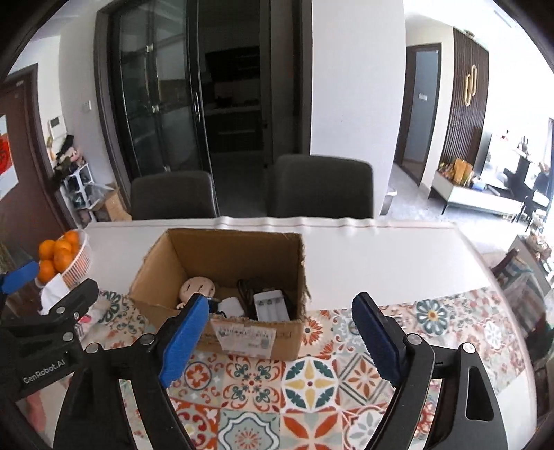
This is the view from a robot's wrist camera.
- the spot at (124, 243) depth estimate (m): 0.54
- depth reading for the spot at (207, 401) (m): 0.25
- the spot at (196, 240) distance from viewpoint (m): 0.34
- the spot at (196, 240) ↔ the spot at (235, 81) distance (m): 3.22
